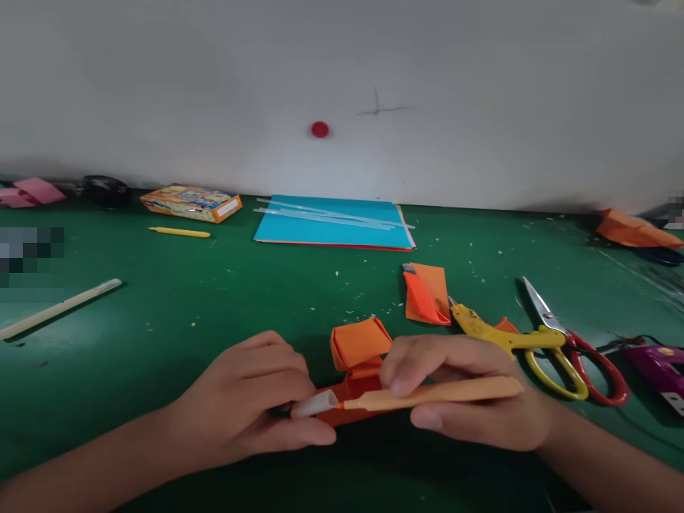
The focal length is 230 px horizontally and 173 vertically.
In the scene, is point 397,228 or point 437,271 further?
point 397,228

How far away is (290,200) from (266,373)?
0.489 meters

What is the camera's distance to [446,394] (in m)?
0.129

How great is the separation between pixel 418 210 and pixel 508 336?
1.352 ft

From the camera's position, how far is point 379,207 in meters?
0.556

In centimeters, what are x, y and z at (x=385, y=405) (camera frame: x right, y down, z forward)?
(2.6, 11.6, 13.1)

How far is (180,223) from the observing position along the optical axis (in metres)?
0.451

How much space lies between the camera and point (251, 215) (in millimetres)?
486

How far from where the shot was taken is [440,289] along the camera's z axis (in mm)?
371

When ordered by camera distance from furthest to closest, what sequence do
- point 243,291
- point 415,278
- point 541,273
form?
point 541,273, point 415,278, point 243,291

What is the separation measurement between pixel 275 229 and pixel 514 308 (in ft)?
1.485

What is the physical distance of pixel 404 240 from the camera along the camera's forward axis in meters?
0.458

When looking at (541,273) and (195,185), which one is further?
(195,185)

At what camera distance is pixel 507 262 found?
0.444 meters

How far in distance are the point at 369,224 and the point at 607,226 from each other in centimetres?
58.3

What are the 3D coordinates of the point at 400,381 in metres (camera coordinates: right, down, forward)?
(0.035, 0.099, 0.134)

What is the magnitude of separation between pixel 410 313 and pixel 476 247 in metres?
0.271

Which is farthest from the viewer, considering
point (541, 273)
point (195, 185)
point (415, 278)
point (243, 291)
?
point (195, 185)

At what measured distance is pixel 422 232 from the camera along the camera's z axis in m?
0.500

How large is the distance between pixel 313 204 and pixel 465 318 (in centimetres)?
43.1

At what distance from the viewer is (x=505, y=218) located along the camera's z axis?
57.9 centimetres

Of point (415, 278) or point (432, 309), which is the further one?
point (415, 278)

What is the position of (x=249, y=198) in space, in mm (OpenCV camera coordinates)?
(-213, -177, 535)
